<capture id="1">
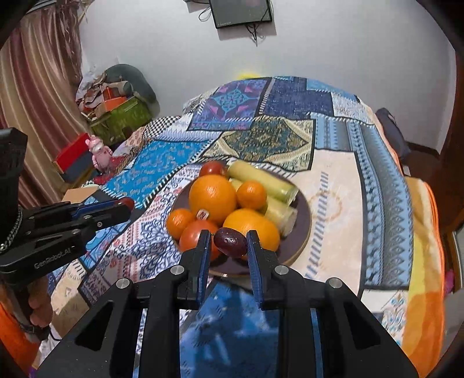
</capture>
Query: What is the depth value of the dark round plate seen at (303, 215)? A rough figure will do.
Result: Roughly 224 mm from the viewpoint.
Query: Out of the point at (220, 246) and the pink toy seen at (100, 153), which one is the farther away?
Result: The pink toy seen at (100, 153) lies farther out.
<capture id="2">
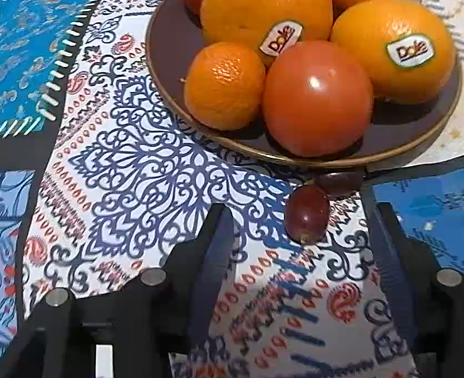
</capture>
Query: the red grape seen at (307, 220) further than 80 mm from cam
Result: yes
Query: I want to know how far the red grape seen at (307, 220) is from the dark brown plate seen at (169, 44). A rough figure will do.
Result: Looks like 122 mm.
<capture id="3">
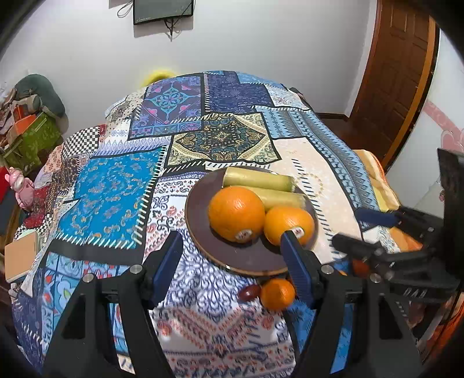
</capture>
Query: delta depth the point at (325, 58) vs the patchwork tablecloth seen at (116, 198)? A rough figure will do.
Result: by 955 mm
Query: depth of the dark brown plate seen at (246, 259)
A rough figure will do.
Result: 200 mm.
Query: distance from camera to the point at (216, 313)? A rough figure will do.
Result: I'd say 154 mm.
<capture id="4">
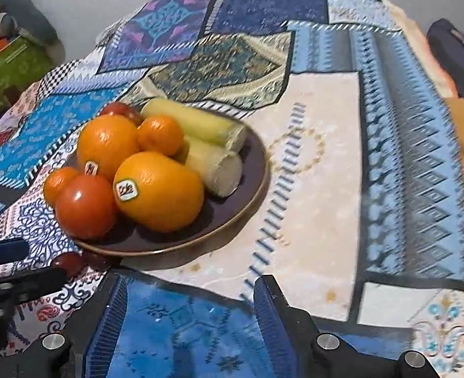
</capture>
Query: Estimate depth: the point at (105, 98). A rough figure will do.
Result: Somewhere near 455 mm.
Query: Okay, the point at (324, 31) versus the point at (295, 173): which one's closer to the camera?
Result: the point at (295, 173)
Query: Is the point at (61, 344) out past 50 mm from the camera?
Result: yes
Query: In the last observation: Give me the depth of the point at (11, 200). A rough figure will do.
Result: Roughly 277 mm.
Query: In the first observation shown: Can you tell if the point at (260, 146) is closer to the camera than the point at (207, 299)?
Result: no
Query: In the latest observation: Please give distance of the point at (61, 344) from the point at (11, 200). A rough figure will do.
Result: That's roughly 294 mm.
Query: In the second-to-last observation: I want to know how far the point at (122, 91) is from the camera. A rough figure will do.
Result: Its depth is about 997 mm.
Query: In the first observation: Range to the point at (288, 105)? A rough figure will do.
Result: Close to 440 mm.
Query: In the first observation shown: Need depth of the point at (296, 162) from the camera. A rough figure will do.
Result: 325 mm from the camera.
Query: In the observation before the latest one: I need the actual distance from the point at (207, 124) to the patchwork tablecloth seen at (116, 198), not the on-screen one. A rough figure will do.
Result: That's roughly 279 mm.
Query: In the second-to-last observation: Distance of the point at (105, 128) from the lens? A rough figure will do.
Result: Roughly 625 mm.
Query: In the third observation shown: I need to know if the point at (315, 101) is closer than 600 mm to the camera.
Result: no
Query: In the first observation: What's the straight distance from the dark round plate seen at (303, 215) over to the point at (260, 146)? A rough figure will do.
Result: Somewhere around 203 mm.
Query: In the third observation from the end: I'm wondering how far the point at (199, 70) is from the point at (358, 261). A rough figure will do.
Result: About 103 mm, straight-line.
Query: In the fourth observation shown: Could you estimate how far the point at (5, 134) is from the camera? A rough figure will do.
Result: That's 784 mm.
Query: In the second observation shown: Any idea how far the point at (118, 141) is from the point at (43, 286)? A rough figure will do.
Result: Just about 85 mm.
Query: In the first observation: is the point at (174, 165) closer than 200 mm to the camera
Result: no
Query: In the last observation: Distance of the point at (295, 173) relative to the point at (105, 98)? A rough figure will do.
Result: My estimate is 357 mm.
